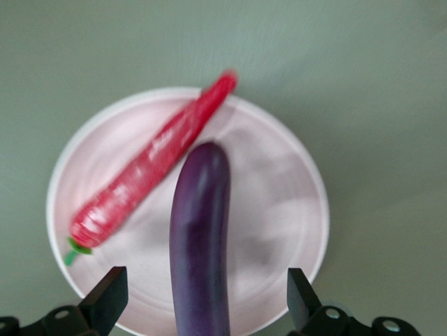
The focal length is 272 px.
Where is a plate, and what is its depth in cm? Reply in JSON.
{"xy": [280, 182], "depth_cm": 19.6}
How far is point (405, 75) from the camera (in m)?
0.187
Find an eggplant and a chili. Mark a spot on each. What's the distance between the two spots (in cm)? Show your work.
Eggplant: at (202, 244), depth ≈ 16.9 cm
Chili: at (150, 168), depth ≈ 17.9 cm
Offset in the image plane ≈ 6.0 cm
Depth offset = 17.9 - 16.9 = 1.0 cm
Straight-line distance = √(offset in the image plane² + depth offset²) = √(6.0² + 1.0²) = 6.1 cm
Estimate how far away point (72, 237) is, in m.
0.193
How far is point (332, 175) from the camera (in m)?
0.206
